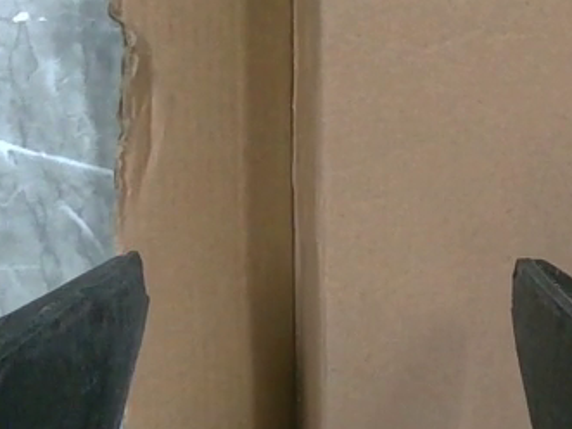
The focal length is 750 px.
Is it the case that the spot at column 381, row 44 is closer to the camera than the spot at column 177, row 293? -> yep
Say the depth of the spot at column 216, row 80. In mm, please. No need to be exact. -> 204 mm
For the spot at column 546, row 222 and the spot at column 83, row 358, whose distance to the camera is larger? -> the spot at column 546, row 222
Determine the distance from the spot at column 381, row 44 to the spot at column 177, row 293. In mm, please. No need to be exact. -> 85 mm
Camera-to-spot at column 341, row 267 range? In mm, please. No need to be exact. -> 170 mm
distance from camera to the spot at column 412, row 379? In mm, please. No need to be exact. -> 174 mm
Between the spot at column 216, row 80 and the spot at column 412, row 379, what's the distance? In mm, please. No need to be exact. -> 93 mm
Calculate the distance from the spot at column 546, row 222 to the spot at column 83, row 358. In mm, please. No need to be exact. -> 107 mm
